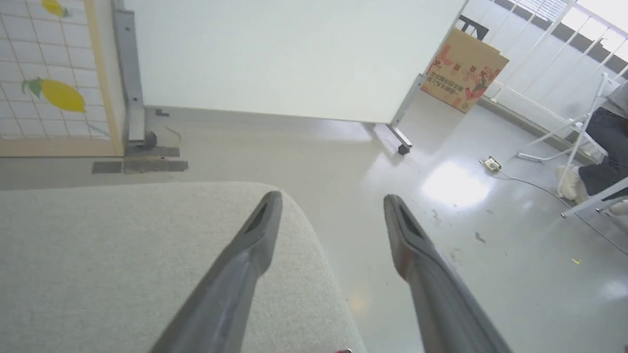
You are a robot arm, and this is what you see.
Need the camera-distance difference: the spot at x=119, y=10 minus the spot at x=34, y=197. [centimeters] Digits only.
33.2
What's the distance between the spot at x=443, y=163 and the spot at x=592, y=250? [centimeters] Digits only.
90.9
What depth would a depth sensor at the camera report for the spot at x=592, y=250? [centimeters] Digits only.
128.5
The spot at x=443, y=163 is how far from the camera? [centimeters] Digits only.
145.9
Work out whether the spot at x=500, y=2 or the spot at x=298, y=186 is the more distant one.
spot at x=500, y=2
How far into the scene is the spot at x=101, y=33, counting from the camera? [centimeters] Digits only.
57.3
